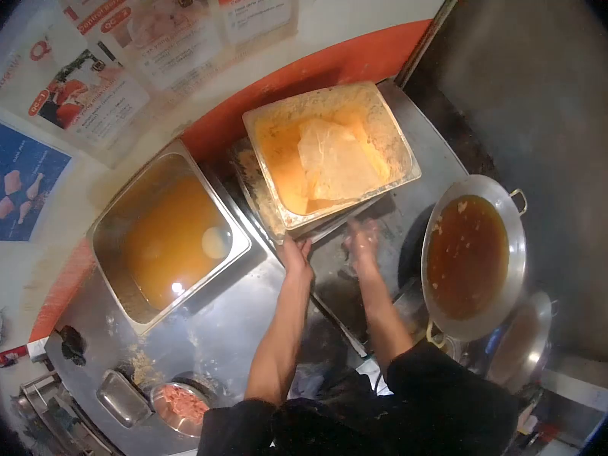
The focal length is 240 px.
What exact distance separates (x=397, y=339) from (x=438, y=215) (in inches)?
13.72

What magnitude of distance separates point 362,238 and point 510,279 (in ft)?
2.031

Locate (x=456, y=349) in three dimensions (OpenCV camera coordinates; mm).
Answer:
(626, 506, 714)

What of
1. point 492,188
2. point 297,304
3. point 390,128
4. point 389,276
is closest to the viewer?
point 297,304

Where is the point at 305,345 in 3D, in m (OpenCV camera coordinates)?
(0.003, 0.292, 0.529)

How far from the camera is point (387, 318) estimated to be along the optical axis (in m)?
0.412

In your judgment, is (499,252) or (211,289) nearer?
(211,289)

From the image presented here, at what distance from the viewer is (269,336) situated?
36.8 centimetres

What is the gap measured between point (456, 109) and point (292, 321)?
105.4 cm

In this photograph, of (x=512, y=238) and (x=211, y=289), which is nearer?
(x=211, y=289)

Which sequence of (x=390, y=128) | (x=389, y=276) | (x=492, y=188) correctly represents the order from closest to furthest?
(x=390, y=128), (x=492, y=188), (x=389, y=276)

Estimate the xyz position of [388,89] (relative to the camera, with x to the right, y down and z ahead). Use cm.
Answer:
(36.1, -59.1, 82.7)

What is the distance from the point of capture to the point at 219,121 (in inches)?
17.47

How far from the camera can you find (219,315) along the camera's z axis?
20.02 inches

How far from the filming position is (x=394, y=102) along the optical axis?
0.824 meters

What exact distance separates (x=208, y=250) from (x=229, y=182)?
17.4 centimetres

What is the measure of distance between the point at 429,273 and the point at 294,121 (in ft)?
1.730

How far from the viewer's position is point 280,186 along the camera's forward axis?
0.567 m

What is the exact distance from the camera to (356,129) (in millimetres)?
610

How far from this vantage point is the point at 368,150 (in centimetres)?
60.5

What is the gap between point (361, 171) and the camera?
19.01 inches

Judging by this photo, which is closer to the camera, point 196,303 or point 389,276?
point 196,303

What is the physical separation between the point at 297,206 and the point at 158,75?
0.411m
